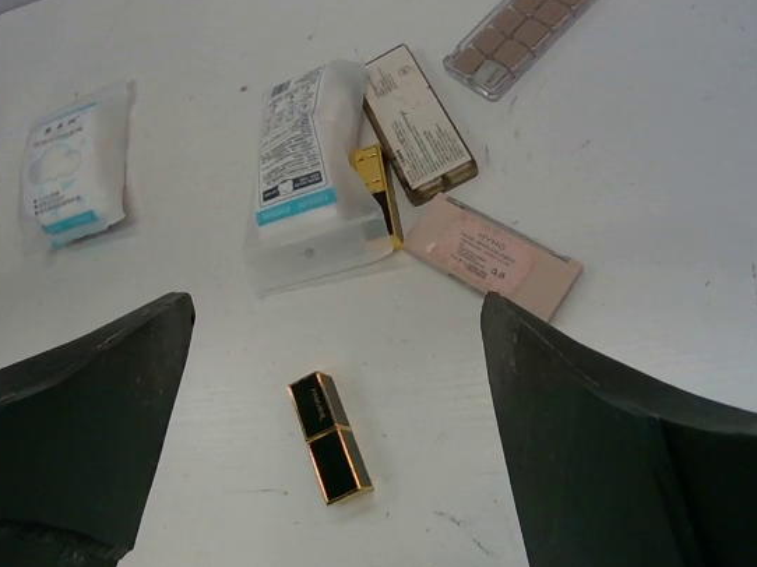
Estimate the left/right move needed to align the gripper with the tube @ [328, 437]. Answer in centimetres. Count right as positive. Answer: -1.2
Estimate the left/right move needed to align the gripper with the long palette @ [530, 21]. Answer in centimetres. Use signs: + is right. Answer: 12.8
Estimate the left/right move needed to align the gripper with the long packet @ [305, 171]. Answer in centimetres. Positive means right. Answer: -3.1
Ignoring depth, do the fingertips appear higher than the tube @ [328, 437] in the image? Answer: yes
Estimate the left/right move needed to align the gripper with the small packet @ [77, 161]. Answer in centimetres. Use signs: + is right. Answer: -23.4
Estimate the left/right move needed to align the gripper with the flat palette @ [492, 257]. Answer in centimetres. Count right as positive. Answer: 8.7
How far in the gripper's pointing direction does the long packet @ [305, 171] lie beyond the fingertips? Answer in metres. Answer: 0.188
